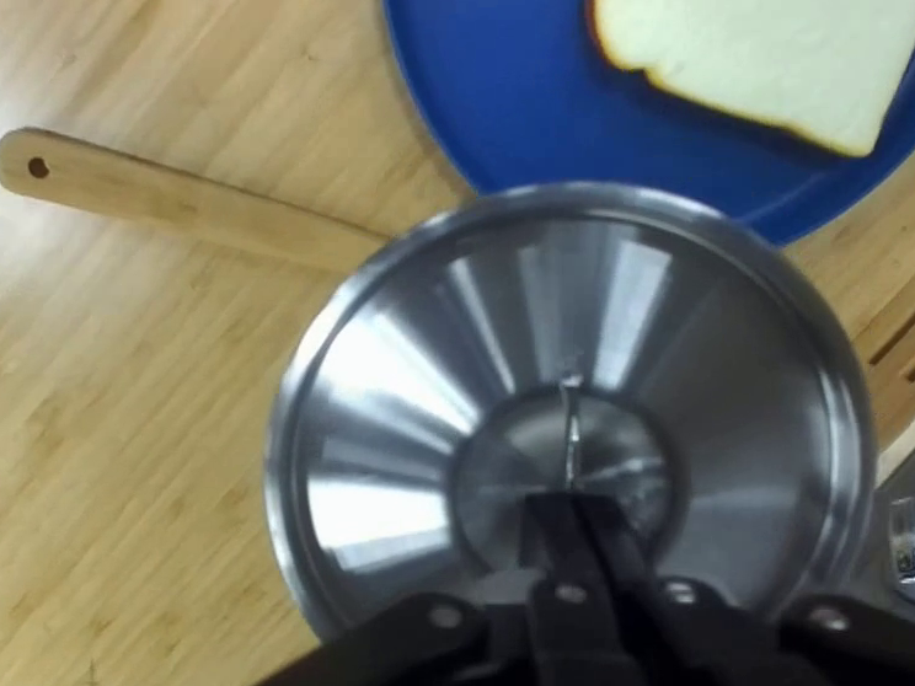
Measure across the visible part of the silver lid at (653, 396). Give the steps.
Physical size ≈ 12.2 cm
Endpoints: (269, 424), (864, 382)
Size in pixels = √((864 − 269)² + (424 − 382)²) = 596 px
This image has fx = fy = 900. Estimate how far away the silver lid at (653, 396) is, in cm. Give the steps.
Distance from the camera = focal length × physical size / size in pixels = 900 × 12.2 / 596 = 18.4 cm
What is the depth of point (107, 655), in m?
0.430
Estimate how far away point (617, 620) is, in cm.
12.7
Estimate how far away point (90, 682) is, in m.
0.435
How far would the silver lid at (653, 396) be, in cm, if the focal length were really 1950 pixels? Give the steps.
Distance from the camera = focal length × physical size / size in pixels = 1950 × 12.2 / 596 = 39.9 cm
